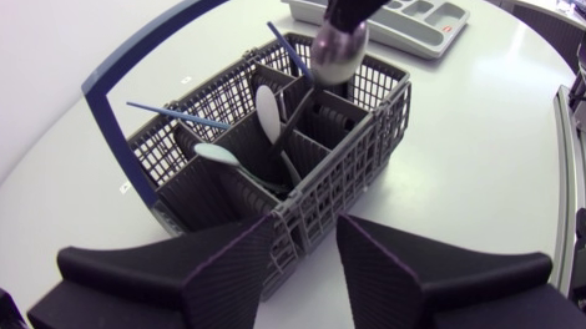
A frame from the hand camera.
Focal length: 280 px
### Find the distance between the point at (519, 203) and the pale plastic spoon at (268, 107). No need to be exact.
Best guess: 0.30 metres.

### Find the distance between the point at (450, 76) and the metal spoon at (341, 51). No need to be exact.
Best guess: 0.39 metres.

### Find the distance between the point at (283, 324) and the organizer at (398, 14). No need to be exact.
Best guess: 0.54 metres.

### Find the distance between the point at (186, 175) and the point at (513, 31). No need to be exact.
Best guess: 0.78 metres.

